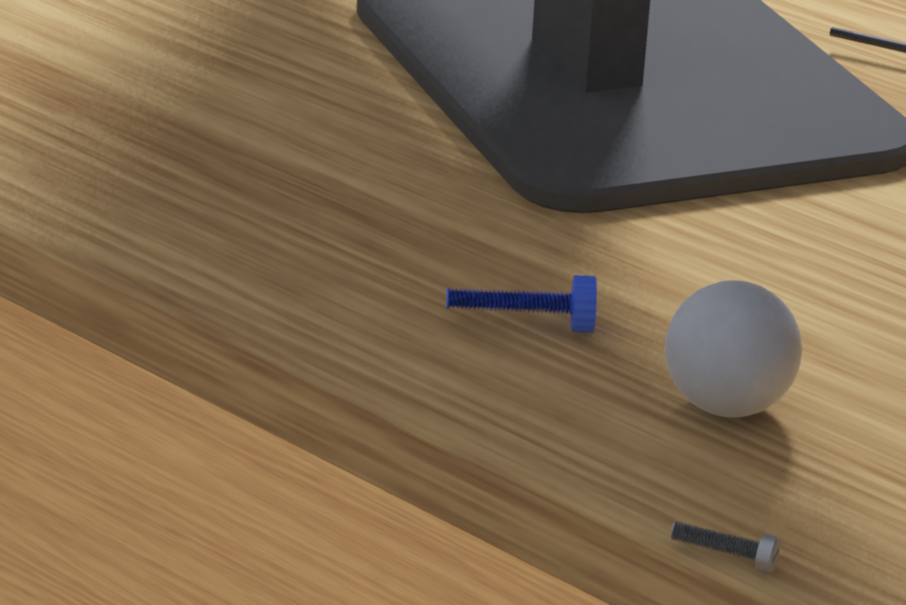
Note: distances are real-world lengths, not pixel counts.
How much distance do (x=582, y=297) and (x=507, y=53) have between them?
22.0cm

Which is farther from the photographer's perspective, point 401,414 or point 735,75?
point 735,75

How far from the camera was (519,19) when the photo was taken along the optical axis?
3.774ft

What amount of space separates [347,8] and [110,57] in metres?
0.114

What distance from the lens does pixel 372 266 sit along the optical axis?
0.970 meters

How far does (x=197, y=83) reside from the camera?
110.2 centimetres

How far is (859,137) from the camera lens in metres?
1.062

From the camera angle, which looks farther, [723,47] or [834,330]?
[723,47]

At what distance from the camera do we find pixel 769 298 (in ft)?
2.868

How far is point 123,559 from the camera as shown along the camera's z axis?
6.888 ft

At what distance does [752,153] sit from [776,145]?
0.042 ft

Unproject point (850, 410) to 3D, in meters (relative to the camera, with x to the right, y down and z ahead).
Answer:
(0.130, 0.035, 0.898)

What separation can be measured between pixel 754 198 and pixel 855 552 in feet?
0.785

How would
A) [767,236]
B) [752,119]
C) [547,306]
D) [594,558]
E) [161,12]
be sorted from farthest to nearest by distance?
[161,12] → [752,119] → [767,236] → [547,306] → [594,558]

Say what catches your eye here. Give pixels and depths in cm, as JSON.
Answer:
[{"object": "ball", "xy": [733, 348], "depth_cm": 86.3}]

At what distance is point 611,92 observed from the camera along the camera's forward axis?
1089mm

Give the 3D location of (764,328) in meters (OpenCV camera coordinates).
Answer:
(0.098, 0.008, 0.865)

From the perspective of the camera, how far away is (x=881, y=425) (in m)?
0.890
